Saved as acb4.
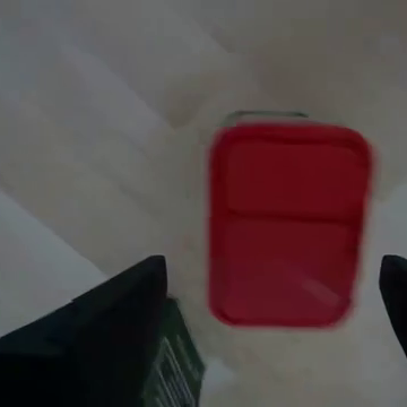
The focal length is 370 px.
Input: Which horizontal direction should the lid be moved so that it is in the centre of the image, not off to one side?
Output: left
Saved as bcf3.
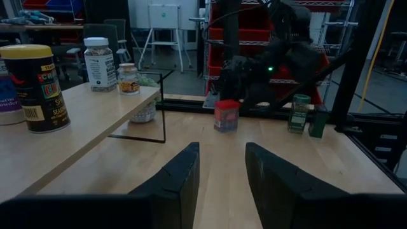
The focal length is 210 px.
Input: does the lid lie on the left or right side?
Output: left
